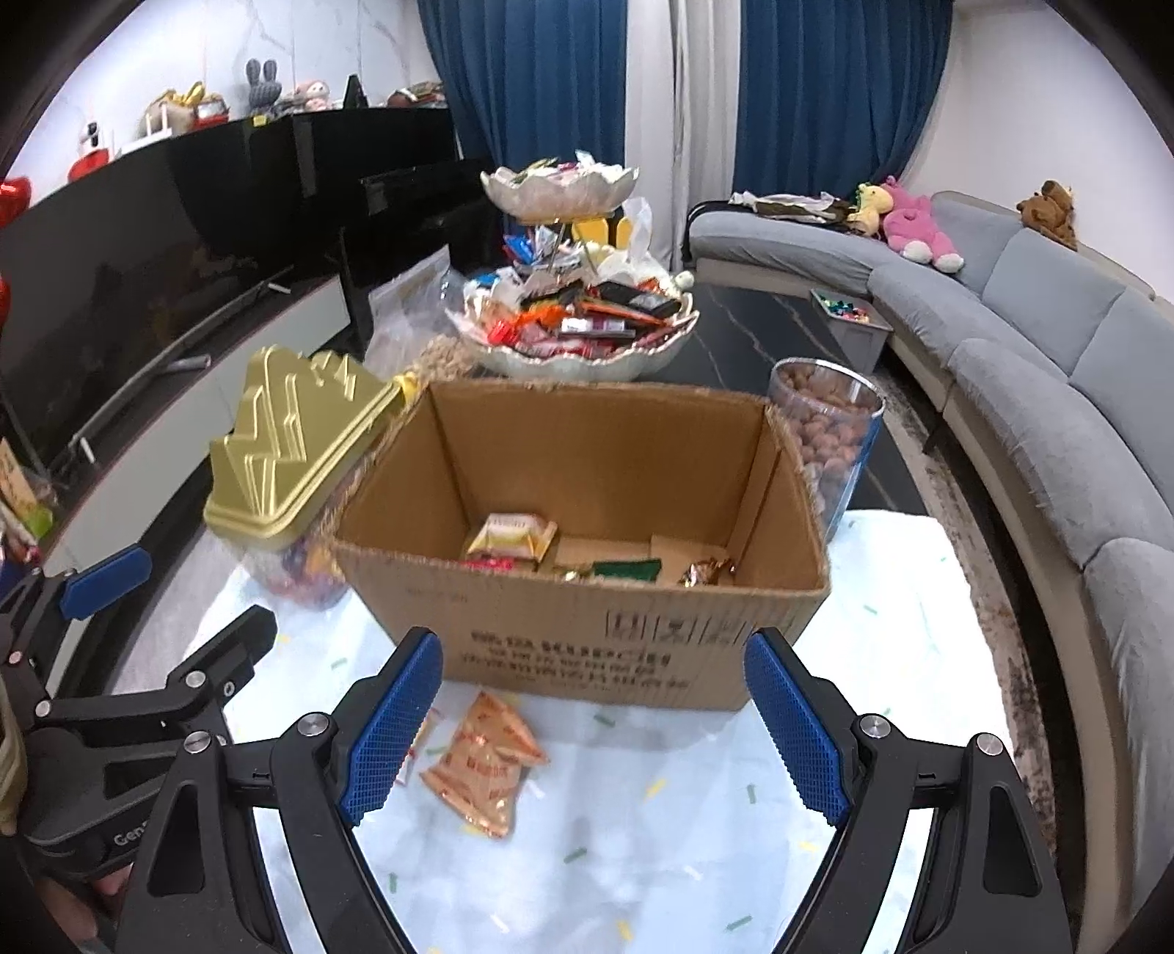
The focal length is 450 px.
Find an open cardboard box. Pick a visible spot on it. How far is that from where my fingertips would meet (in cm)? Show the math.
Where the fingertips would meet: pixel (597, 629), depth ≈ 12.9 cm
Open cardboard box: pixel (588, 646), depth ≈ 21.5 cm
Forward = object depth - fingertip depth = 21.5 - 12.9 = 8.6 cm
Right of the fingertips ≈ -0.4 cm
Down from the fingertips ≈ 3.3 cm
Distance = √(forward² + right² + down²) = √(8.6² + (-0.4)² + 3.3²) = 9.2 cm
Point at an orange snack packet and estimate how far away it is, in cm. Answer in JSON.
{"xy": [481, 764], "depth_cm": 21.9}
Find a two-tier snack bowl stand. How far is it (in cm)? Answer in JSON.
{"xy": [573, 331], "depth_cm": 43.5}
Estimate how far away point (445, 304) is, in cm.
54.1
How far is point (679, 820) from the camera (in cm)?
22.3
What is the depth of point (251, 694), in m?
0.267
